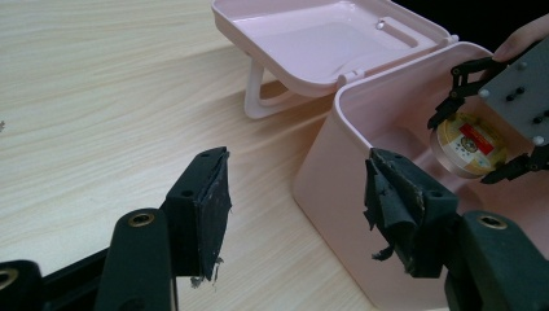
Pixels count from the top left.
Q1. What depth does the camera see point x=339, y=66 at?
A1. 10.3 inches

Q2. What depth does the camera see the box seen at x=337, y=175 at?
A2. 8.2 inches

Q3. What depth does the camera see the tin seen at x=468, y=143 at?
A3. 10.9 inches

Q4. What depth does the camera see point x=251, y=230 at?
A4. 10.0 inches

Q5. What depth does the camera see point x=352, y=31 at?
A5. 12.7 inches

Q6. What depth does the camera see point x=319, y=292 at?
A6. 9.3 inches

